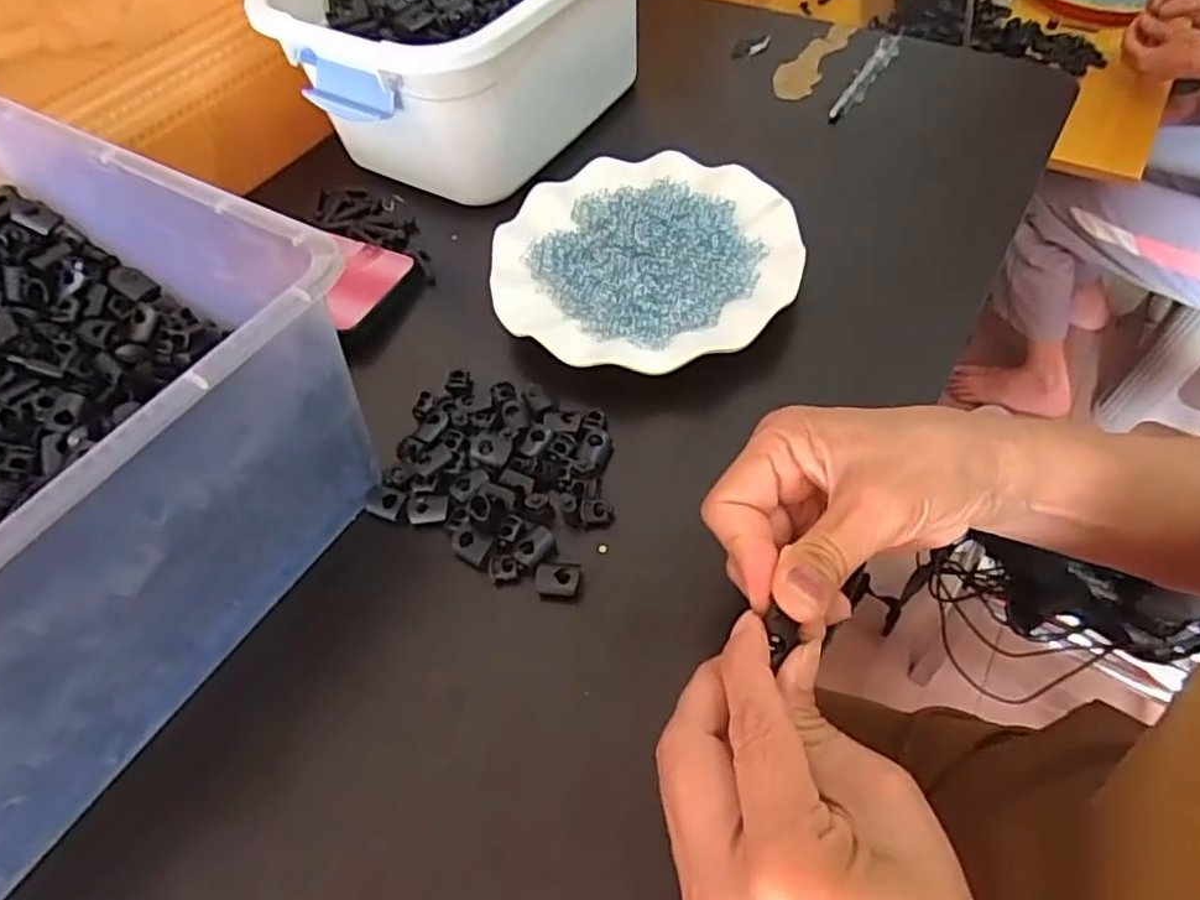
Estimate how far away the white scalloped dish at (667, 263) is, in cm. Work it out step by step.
Endpoints: (489, 265), (805, 263)
Actual size ≈ 19.5 cm
Size in pixels = sqrt((805 - 489)^2 + (265 - 263)^2) = 316 px
Focal length ≈ 730 px
Depth = focal length * actual size / size in pixels = 730 * 19.5 / 316 = 45.0 cm
